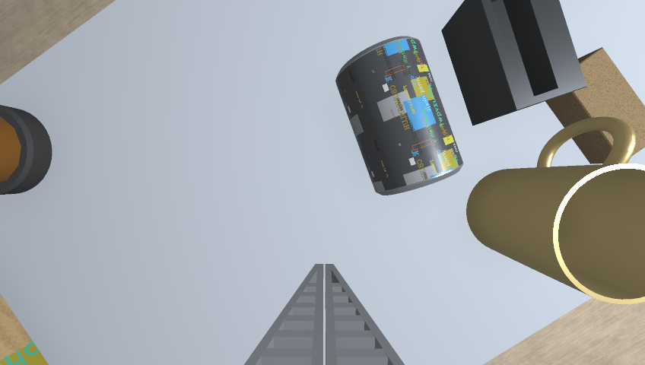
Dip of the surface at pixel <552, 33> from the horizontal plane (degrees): 0 deg
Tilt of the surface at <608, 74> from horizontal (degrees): 0 deg
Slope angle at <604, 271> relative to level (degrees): 90 deg
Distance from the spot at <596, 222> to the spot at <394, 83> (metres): 0.20 metres
